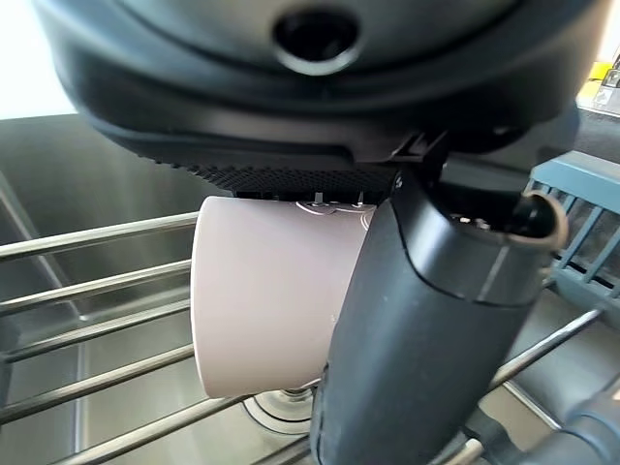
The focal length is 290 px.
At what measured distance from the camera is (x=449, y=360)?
63mm

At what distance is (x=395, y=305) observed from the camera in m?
0.063

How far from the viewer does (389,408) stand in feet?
0.241

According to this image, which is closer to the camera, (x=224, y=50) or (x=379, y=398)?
(x=224, y=50)

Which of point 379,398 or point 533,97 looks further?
point 379,398

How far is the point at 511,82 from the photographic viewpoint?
4.3cm

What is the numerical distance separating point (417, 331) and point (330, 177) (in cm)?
4.8

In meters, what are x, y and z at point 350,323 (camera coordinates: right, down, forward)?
(0.007, 0.021, 0.078)

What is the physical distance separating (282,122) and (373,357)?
0.182 feet

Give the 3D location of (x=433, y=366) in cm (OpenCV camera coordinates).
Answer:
(2.4, 2.7, 6.4)

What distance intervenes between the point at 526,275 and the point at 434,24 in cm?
4.5

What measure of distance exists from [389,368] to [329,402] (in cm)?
3.0

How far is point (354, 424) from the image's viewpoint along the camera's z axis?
0.081 m

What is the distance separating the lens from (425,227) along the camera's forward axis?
55 millimetres

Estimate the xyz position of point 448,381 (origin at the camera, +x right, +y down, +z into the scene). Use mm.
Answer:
(28, 31, 66)

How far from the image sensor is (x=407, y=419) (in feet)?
0.243

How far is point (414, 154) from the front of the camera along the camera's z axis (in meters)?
0.061

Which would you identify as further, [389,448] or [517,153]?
[389,448]

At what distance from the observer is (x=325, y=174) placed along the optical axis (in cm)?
8.3

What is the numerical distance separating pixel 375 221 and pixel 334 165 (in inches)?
0.71

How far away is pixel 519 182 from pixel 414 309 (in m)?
0.034
